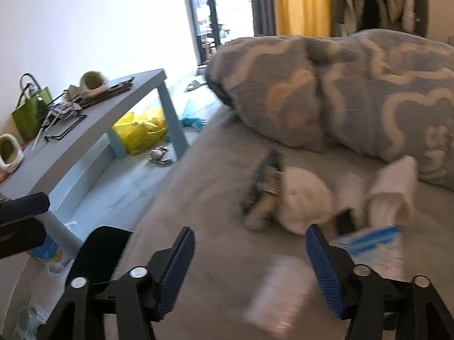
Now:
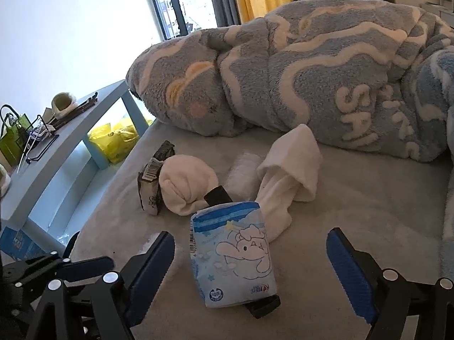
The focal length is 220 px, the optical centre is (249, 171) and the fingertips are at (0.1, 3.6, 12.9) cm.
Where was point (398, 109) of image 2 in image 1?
out of view
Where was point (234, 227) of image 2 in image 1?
[385, 250]
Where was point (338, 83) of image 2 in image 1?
[428, 122]
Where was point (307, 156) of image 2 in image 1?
[413, 186]
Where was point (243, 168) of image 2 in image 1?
[354, 190]
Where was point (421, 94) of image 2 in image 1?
out of view
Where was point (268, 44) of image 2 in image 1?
[367, 68]
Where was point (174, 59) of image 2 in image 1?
[280, 60]
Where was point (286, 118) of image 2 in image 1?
[382, 145]
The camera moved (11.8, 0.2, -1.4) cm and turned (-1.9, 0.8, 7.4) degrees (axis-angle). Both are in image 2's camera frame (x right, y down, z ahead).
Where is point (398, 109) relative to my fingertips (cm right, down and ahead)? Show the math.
In image 1: out of view, so can't triangulate
Depth by eye ≈ 23.1 cm
Right of the camera ≈ 19.5 cm
Down from the camera ≈ -8.2 cm
From the fingertips = (right, down, depth) - fingertips = (19.5, -8.2, 23.1) - (0.1, 3.6, 12.9) = (19.4, -11.8, 10.2) cm
Between the fingers? no
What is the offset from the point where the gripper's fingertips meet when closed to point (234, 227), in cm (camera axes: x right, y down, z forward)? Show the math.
In image 1: (385, 250)
Lens distortion: too large to triangulate
Depth by eye ≈ 15.3 cm
Right of the camera = (x - centre x) × depth / focal length = (234 - 249) × 15.3 / 220 = -1.0 cm
Down from the camera = (y - centre y) × depth / focal length = (227 - 171) × 15.3 / 220 = 3.9 cm
From the fingertips = (right, down, depth) - fingertips = (-1.0, 3.9, 15.3) - (0.1, 3.6, 12.9) = (-1.1, 0.3, 2.4) cm
Between the fingers? no
